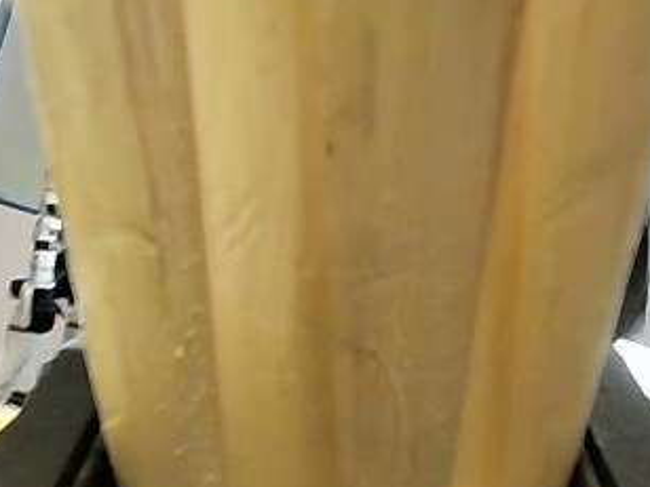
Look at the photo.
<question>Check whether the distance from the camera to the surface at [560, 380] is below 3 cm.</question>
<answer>No.</answer>
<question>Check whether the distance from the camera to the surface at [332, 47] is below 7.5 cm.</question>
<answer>Yes.</answer>
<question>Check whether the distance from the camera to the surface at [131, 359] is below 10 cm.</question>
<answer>Yes.</answer>
